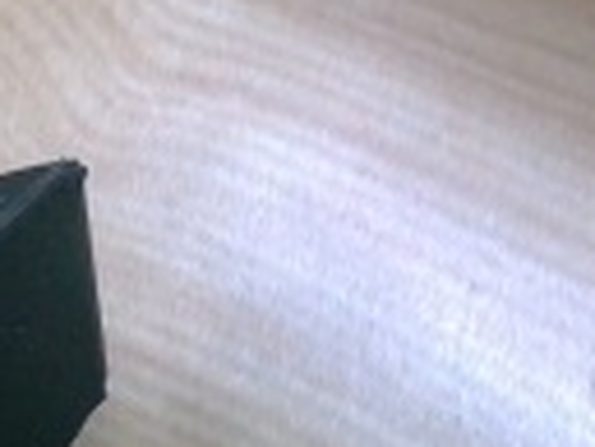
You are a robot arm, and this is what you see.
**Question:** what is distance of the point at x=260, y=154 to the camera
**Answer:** 0.126 meters

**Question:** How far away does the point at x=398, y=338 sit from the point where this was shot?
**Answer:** 0.112 meters

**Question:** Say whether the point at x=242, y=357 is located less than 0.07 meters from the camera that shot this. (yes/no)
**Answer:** no

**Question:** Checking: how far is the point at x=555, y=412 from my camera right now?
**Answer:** 0.105 meters

